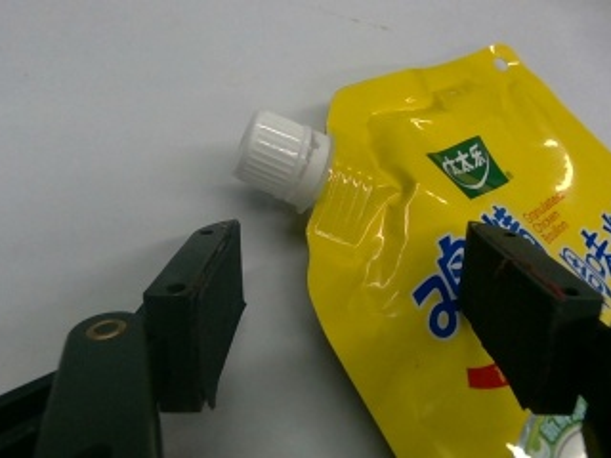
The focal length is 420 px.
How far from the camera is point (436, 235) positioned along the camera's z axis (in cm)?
11.0

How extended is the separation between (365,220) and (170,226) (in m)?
0.05

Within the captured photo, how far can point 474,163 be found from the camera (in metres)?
0.13

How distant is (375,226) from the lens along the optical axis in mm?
109

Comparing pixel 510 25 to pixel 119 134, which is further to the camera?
pixel 510 25

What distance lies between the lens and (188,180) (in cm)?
12.3

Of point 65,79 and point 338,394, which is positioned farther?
point 65,79

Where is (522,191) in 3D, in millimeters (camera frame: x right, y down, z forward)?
(73, -13, 138)

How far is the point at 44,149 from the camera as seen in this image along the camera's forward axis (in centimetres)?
11.6

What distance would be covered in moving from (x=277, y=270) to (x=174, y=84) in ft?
0.24

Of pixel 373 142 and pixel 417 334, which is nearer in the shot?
pixel 417 334

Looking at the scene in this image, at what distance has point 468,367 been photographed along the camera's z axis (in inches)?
3.85

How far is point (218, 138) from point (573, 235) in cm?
12.0

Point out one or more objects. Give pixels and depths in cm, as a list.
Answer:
- white cap [281,159]: 10.5 cm

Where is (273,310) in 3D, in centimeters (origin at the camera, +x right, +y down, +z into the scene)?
(-0.8, 2.2, 11.2)

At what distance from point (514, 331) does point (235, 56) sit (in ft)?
0.42

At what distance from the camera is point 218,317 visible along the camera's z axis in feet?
0.26

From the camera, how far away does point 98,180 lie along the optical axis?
116 millimetres
